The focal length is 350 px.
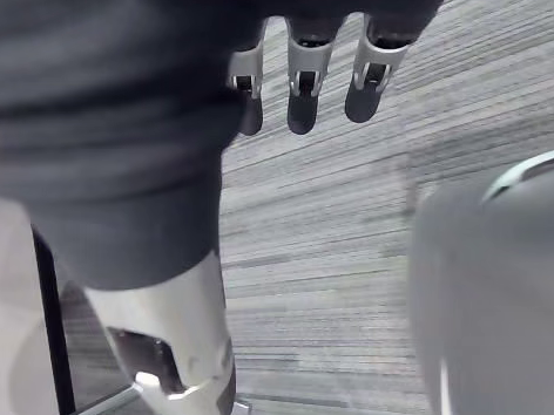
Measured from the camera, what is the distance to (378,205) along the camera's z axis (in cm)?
59.6

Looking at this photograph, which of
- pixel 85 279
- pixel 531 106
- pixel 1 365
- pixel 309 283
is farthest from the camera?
pixel 1 365

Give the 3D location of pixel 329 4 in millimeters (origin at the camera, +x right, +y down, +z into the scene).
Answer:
(9, -36, 64)

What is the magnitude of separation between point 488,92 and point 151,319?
0.587m

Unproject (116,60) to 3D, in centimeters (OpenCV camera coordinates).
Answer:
(-1.9, -1.7, 4.0)

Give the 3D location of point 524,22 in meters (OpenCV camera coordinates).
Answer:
(0.325, -0.244, 0.505)

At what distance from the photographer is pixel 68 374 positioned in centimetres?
97.8

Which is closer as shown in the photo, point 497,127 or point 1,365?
point 497,127

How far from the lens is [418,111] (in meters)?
0.567

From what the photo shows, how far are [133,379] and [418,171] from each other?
55.7 centimetres

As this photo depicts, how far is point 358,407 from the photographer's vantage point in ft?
2.011

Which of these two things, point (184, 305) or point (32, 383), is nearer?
point (184, 305)

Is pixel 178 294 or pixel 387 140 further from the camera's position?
pixel 387 140

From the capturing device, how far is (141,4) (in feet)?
0.124

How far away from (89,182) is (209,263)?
26 mm

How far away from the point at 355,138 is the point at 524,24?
0.257 meters

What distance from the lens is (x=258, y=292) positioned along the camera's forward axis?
2.303 feet

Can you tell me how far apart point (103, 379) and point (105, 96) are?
42.11 inches

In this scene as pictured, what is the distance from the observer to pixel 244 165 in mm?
713

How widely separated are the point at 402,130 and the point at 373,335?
0.336 m

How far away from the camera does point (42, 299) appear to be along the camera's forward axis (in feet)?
3.342

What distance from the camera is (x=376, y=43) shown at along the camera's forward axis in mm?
129

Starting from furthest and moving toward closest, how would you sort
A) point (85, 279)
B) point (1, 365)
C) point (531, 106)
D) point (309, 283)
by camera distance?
point (1, 365) → point (309, 283) → point (531, 106) → point (85, 279)
